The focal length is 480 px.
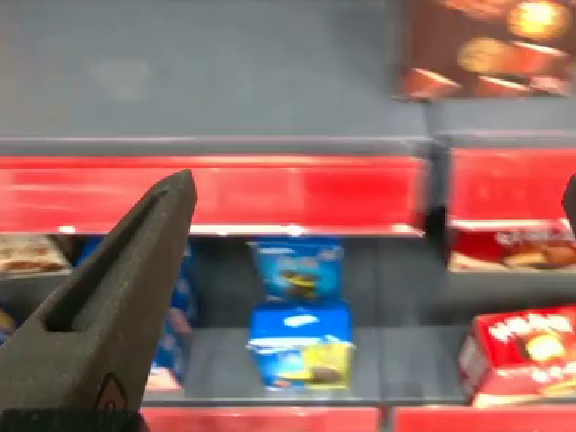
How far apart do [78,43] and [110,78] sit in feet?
0.153

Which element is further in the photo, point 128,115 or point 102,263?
point 128,115

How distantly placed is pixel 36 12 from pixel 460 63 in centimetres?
27.2

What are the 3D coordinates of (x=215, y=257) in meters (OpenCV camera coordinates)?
(-0.094, 0.056, 0.661)

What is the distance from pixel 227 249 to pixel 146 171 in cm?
43.0

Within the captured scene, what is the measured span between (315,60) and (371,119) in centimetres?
5.9

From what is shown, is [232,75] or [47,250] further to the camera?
[47,250]

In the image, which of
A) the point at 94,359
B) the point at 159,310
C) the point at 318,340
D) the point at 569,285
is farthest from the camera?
the point at 569,285

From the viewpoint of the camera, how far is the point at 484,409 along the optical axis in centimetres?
51.0

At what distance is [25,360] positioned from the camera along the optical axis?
75 mm

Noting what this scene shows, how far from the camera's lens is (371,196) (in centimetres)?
23.5

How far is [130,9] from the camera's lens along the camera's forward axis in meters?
0.321

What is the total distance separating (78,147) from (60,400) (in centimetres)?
20.1

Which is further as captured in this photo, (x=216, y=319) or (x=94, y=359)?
(x=216, y=319)

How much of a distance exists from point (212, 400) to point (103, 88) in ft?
1.304

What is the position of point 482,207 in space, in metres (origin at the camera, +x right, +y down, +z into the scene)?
(0.099, -0.004, 0.233)

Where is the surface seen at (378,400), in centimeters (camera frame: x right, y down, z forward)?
(10.4, 20.9, 53.8)

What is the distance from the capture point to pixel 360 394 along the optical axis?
1.781 feet

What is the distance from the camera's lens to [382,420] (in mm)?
553

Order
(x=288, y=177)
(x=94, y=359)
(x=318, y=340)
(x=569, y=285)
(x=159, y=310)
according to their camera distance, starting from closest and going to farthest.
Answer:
(x=94, y=359), (x=159, y=310), (x=288, y=177), (x=318, y=340), (x=569, y=285)

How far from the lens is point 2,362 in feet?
0.247

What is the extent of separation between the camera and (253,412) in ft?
1.818

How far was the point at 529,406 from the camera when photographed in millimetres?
496
